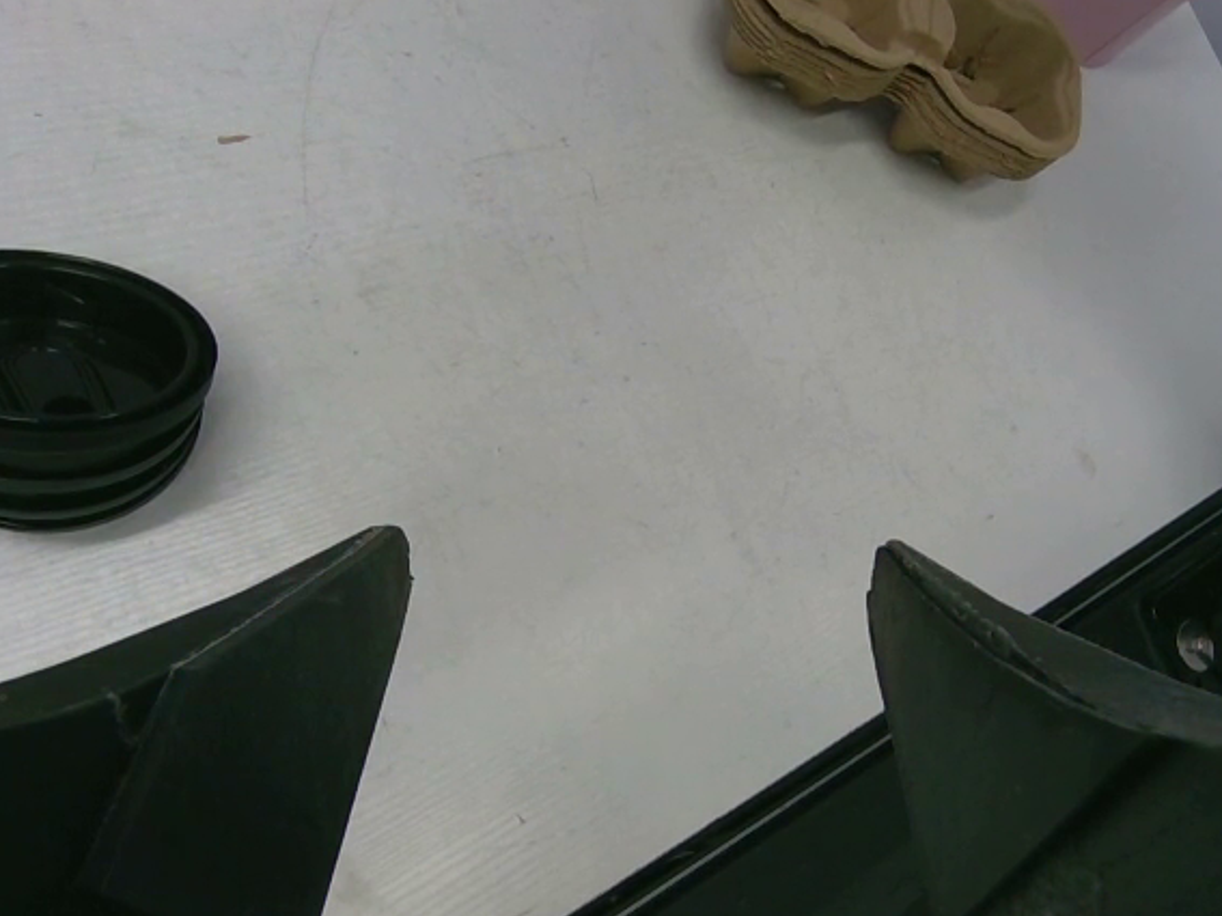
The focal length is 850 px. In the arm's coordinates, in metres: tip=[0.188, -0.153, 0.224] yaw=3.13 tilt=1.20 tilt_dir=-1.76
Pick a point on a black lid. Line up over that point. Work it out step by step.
Black lid: pixel (95, 358)
Going straight down, the gripper lands at: (445, 630)
Gap right in the image ≈ -0.130 m
Gap up in the image ≈ 0.083 m
Image right, in the arm's axes = (cos(yaw), sin(yaw)) = (cos(3.13), sin(3.13)) = (-1.000, 0.012)
Image up, in the arm's axes = (-sin(yaw), cos(yaw)) = (-0.012, -1.000)
Move = gap right · image right + gap up · image up = -0.130 · (-1.000, 0.012) + 0.083 · (-0.012, -1.000) = (0.129, -0.085) m
New position = tip + move = (0.188, -0.153) + (0.129, -0.085) = (0.317, -0.238) m
Length of the move = √(0.129² + (-0.085)²) = 0.154 m
Lined up already (within 0.02 m)? 0.154 ≥ 0.02, so no
